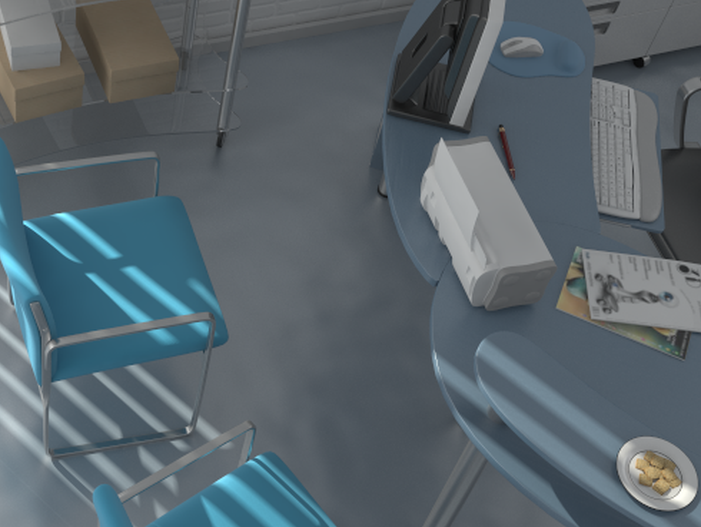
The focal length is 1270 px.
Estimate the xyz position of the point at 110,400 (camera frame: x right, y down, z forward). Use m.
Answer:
(-0.65, 0.37, 3.37)

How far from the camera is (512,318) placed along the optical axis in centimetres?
284

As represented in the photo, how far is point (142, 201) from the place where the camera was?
10.8 ft

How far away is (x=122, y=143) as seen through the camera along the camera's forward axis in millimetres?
3945

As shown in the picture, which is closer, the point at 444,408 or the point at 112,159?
the point at 112,159

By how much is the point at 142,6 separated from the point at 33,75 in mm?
436

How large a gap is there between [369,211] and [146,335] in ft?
3.73

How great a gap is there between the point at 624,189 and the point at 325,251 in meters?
0.98

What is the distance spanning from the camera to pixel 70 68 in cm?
351

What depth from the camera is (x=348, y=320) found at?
3699 mm

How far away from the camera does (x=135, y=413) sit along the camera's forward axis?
3366 millimetres

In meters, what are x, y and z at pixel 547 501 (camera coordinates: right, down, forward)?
(0.39, 0.48, 2.57)

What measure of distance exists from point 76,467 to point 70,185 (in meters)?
0.96

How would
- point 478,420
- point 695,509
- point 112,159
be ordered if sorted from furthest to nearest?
point 112,159 > point 478,420 > point 695,509

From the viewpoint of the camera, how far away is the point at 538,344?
9.22 feet

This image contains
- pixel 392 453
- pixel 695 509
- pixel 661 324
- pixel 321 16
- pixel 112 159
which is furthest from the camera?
pixel 321 16

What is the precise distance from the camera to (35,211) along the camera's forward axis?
146 inches

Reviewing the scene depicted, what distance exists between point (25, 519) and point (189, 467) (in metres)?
0.44

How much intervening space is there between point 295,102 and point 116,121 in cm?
65

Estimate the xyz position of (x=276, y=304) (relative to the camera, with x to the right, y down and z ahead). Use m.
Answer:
(-0.22, 0.12, 3.68)

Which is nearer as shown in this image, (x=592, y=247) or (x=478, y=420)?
(x=478, y=420)

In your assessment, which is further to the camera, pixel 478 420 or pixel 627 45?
pixel 627 45

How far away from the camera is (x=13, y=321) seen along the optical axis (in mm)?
3464
